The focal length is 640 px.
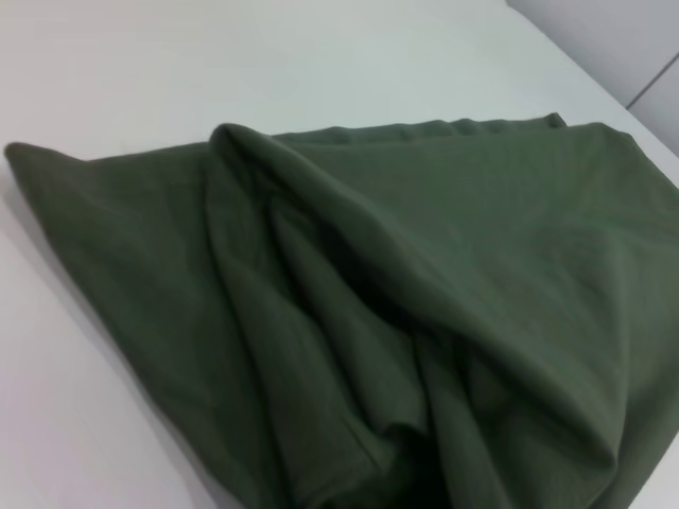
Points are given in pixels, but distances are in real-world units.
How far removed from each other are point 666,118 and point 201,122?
747mm

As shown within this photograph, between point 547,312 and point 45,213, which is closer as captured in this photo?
point 45,213

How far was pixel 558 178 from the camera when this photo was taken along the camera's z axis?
19.36 inches

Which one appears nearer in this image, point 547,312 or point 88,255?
point 88,255

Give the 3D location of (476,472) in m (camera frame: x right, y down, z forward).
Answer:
(0.052, 0.078, 0.237)

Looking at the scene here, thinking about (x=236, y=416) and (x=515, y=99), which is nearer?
(x=236, y=416)

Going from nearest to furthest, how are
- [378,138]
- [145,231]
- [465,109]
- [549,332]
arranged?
[145,231], [549,332], [378,138], [465,109]

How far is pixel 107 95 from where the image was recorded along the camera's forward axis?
298 millimetres

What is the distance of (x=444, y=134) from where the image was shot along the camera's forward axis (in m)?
0.466

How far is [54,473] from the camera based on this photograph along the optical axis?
17.9cm

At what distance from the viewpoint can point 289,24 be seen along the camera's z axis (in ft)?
1.514

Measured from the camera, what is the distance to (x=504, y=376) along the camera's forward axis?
0.862ft

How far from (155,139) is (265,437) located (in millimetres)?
149

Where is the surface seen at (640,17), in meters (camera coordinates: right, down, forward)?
(0.403, -0.317, 0.855)

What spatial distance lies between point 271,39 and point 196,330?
0.857 feet

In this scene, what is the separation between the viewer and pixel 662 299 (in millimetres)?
432

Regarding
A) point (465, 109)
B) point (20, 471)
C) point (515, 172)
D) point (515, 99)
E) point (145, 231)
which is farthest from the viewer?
point (515, 99)

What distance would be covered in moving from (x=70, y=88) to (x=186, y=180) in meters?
0.071

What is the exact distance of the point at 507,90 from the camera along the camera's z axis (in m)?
0.628

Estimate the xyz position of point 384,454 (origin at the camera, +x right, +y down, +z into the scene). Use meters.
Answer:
(0.018, 0.068, 0.226)

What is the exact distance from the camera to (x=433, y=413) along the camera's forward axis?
0.248 m

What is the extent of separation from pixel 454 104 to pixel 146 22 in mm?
262

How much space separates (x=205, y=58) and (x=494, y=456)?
0.260 meters
